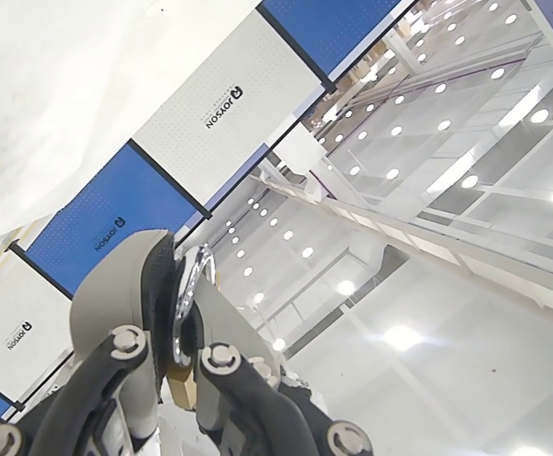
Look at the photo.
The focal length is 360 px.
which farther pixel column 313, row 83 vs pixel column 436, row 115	Pixel column 436, row 115
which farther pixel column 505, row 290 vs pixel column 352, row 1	Pixel column 505, row 290
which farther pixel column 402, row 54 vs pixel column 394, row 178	Pixel column 402, row 54
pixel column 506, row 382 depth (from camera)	729cm
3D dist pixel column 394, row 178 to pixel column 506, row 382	582cm
